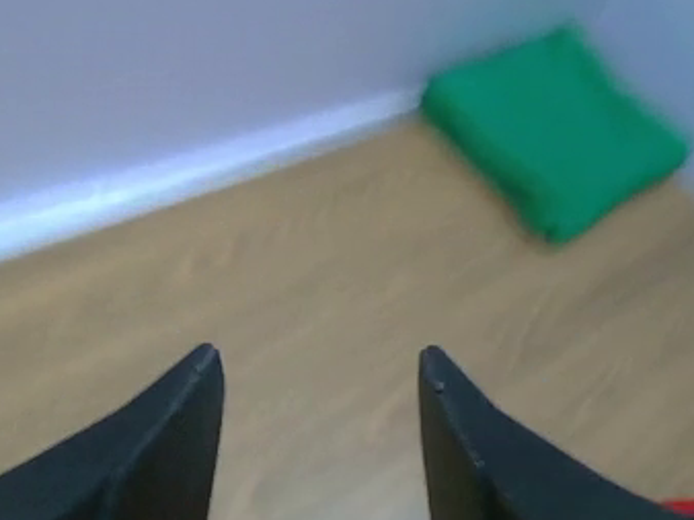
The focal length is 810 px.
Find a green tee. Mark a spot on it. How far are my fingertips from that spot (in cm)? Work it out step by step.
Where the fingertips would meet: pixel (315, 362), depth: about 14.9 cm
Green tee: pixel (555, 132), depth: about 74.3 cm
Ahead = object depth - fingertip depth = 74.3 - 14.9 = 59.4 cm
Right of the fingertips: about 19.6 cm
Down from the fingertips: about -13.7 cm
Total distance = sqrt(ahead^2 + right^2 + down^2) = sqrt(59.4^2 + 19.6^2 + (-13.7)^2) = 64.0 cm
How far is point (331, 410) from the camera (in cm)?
55.7
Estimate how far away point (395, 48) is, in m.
0.698
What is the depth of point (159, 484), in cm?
10.1
